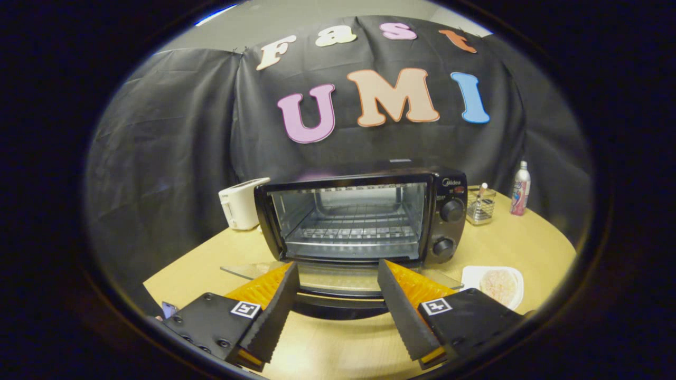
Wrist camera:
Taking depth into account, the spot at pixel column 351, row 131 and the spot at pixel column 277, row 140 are 0.367 meters apart.
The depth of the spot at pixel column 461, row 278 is 0.212 meters.
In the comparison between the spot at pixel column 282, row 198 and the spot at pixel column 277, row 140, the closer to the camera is the spot at pixel column 282, row 198.
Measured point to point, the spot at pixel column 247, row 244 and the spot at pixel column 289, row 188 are 0.293 meters apart.
